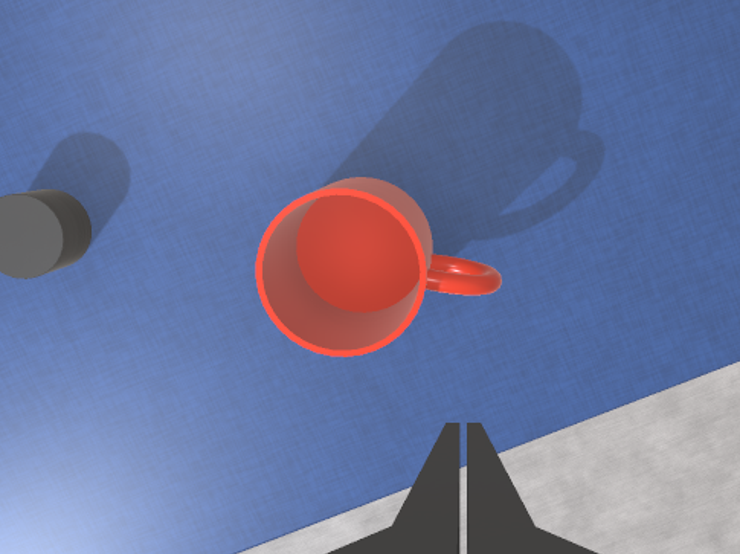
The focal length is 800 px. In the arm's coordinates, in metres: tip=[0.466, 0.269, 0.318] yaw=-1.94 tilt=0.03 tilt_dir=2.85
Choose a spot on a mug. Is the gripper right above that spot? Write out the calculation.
Mug: pixel (356, 267)
Spot straight below the gripper: (461, 221)
Error right in the image ≈ -0.058 m
Error up in the image ≈ -0.026 m
Image right, in the arm's axes = (cos(yaw), sin(yaw)) = (cos(-1.94), sin(-1.94)) = (-0.361, -0.933)
Image up, in the arm's axes = (-sin(yaw), cos(yaw)) = (0.933, -0.361)
Move = error right × image right + error up × image up = -0.058 × (-0.361, -0.933) + (-0.026) × (0.933, -0.361) = (-0.003, 0.064) m
New position = tip + move = (0.466, 0.269) + (-0.003, 0.064) = (0.463, 0.333) m
Distance to move = √((-0.003)² + 0.064²) = 0.064 m
Lined up (within 0.02 m)? 0.064 ≥ 0.02, so no
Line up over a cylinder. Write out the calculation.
Cylinder: pixel (34, 232)
Spot straight below the gripper: (461, 221)
Error right in the image ≈ -0.220 m
Error up in the image ≈ -0.003 m
Image right, in the arm's axes = (cos(yaw), sin(yaw)) = (cos(-1.94), sin(-1.94)) = (-0.361, -0.933)
Image up, in the arm's axes = (-sin(yaw), cos(yaw)) = (0.933, -0.361)
Move = error right × image right + error up × image up = -0.220 × (-0.361, -0.933) + (-0.003) × (0.933, -0.361) = (0.077, 0.206) m
New position = tip + move = (0.466, 0.269) + (0.077, 0.206) = (0.543, 0.475) m
Distance to move = √(0.077² + 0.206²) = 0.220 m
Already lined up (within 0.02 m)? 0.220 ≥ 0.02, so no
